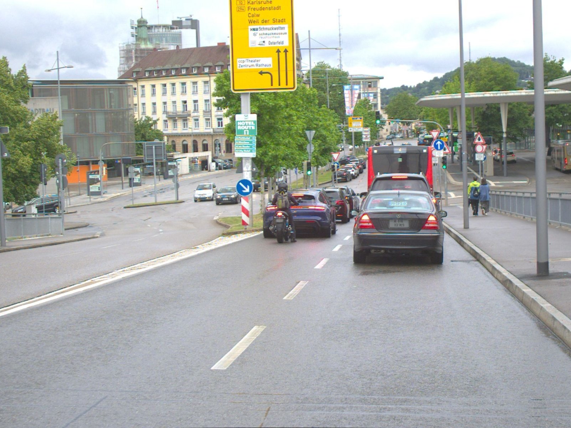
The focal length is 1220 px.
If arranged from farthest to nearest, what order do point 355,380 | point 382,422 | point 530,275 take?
point 530,275, point 355,380, point 382,422

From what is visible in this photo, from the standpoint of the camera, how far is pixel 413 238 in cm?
2218

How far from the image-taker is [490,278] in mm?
19409

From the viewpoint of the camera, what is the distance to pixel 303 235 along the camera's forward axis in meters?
32.5

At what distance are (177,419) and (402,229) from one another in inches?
572

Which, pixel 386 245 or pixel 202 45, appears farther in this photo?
pixel 202 45

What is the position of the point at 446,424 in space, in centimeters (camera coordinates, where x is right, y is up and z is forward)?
(102, -133, 778)

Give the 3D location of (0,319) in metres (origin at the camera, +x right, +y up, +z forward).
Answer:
(-3.10, -1.14, 13.31)

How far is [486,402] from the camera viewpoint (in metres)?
8.64

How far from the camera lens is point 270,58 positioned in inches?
1695

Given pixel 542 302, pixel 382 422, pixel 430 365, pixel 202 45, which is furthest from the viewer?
pixel 202 45

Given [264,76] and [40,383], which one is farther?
[264,76]

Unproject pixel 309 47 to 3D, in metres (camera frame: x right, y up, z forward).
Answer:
(0.84, 5.82, 42.95)

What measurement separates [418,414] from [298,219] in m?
24.2

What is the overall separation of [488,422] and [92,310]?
754cm

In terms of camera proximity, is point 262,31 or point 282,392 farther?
point 262,31

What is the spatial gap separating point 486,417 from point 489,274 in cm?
1261

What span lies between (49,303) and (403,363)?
6.22 meters

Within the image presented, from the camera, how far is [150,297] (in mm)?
15903

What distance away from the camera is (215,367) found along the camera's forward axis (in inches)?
397

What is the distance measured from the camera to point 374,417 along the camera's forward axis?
26.3 ft

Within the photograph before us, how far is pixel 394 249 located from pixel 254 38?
861 inches

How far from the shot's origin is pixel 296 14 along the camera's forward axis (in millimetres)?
42931
